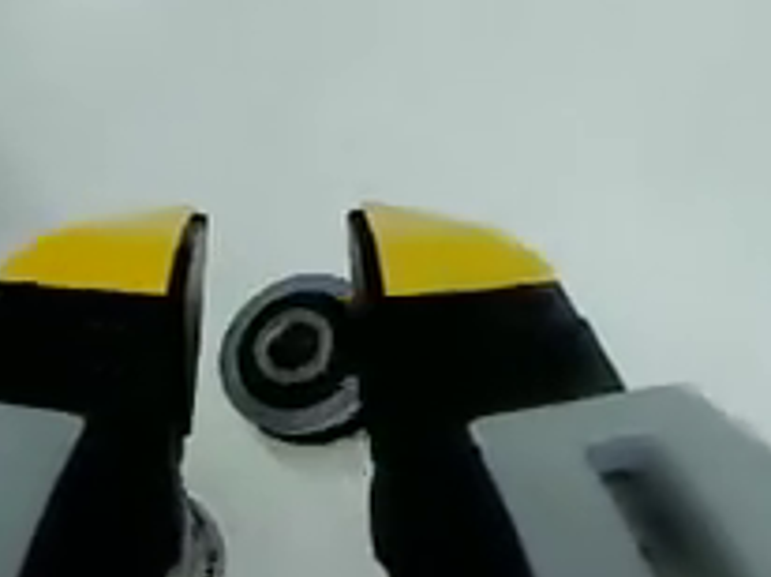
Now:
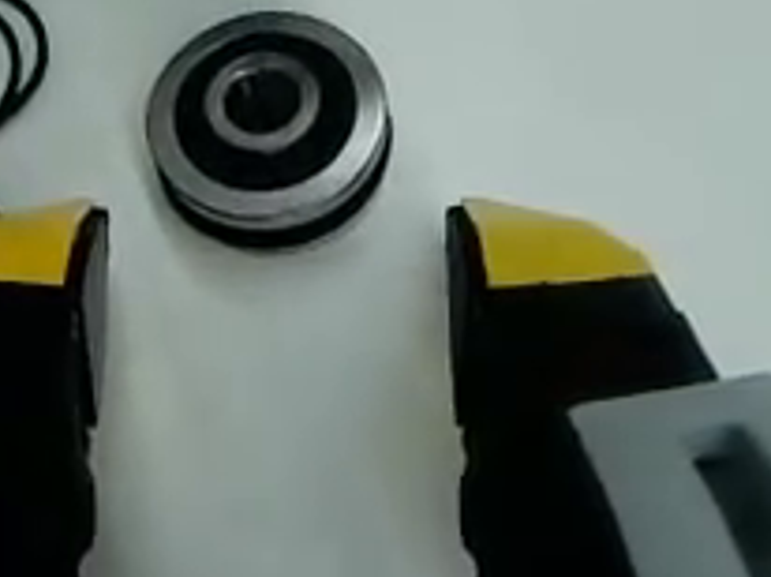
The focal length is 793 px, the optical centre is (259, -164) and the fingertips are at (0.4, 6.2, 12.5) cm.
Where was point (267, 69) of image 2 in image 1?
[292, 323]
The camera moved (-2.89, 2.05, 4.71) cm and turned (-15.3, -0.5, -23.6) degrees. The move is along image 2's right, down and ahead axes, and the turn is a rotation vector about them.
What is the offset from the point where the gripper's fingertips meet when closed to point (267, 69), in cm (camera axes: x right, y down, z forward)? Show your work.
In image 1: (292, 323)
Lens distortion: too large to triangulate
Depth by eye ≈ 13.2 cm
Right of the camera = (x - centre x) * depth / focal length = (267 - 259) * 13.2 / 793 = 0.1 cm
Down from the camera = (y - centre y) * depth / focal length = (69 - (-164)) * 13.2 / 793 = 3.9 cm
From the fingertips = (right, down, depth) - fingertips = (0.1, 3.9, 13.2) - (0.4, 6.2, 12.5) = (-0.3, -2.3, 0.7) cm
Between the fingers? no
